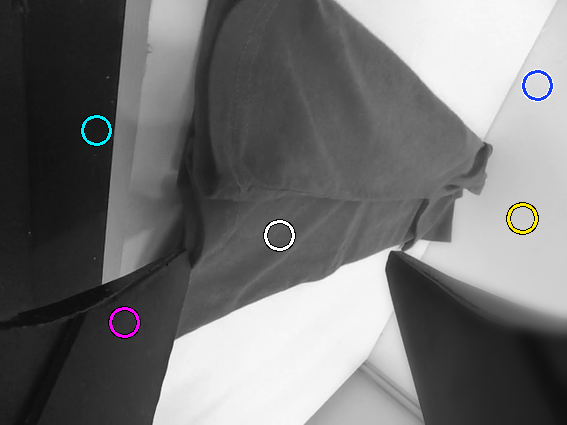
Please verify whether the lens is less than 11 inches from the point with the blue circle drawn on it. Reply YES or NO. NO
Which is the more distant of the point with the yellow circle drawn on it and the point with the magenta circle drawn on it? point with the yellow circle drawn on it
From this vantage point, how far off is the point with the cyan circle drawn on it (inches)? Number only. 5.0
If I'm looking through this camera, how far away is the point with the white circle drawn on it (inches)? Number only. 9.1
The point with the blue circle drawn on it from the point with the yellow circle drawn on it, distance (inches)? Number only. 9.2
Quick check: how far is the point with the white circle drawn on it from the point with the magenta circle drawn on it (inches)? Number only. 5.8
